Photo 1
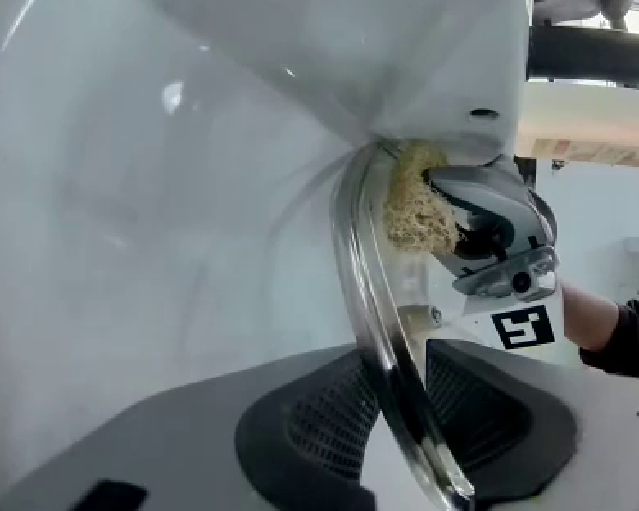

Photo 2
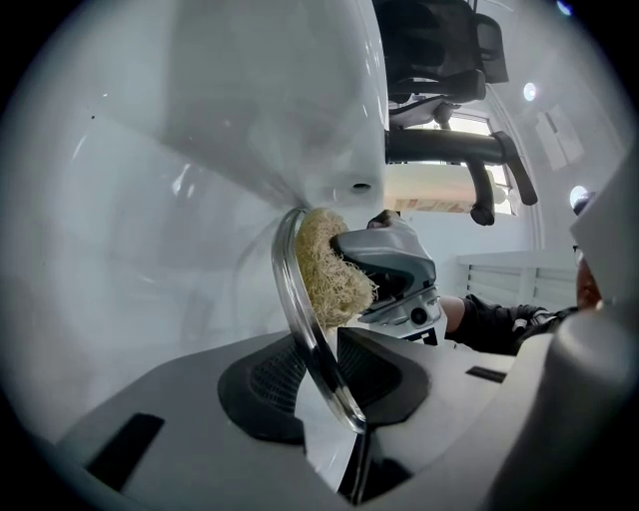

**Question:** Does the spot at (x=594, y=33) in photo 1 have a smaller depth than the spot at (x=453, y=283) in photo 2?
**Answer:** yes

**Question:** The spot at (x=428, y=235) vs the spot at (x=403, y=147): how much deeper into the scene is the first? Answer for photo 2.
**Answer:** 286.8 cm

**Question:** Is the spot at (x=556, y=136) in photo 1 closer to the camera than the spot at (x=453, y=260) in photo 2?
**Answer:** yes

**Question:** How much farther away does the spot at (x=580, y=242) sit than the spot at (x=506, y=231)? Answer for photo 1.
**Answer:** 190.1 cm

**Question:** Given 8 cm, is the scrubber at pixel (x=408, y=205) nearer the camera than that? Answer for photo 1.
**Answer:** no

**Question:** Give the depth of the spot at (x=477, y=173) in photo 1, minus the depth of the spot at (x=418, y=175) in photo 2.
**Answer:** -8.3 cm

